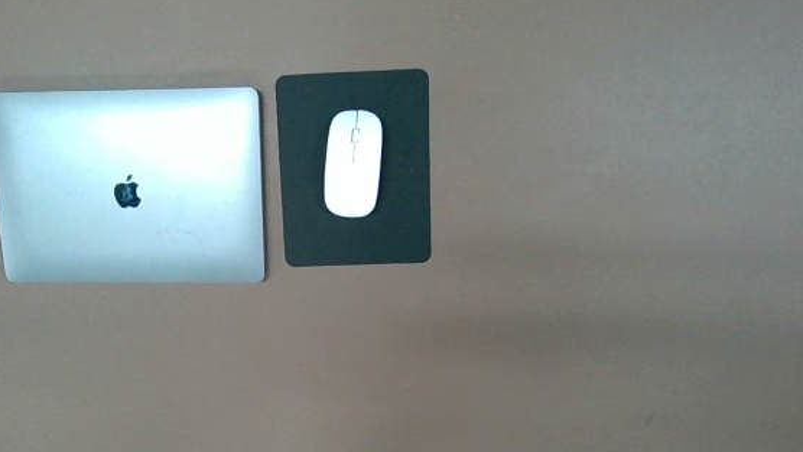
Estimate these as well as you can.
- the mouse near 356,132 end-to-end length (mm): 113
- width of the mouse near 356,132 (mm): 58
- Euclidean the mouse near 356,132–the laptop near 124,185 (mm): 263
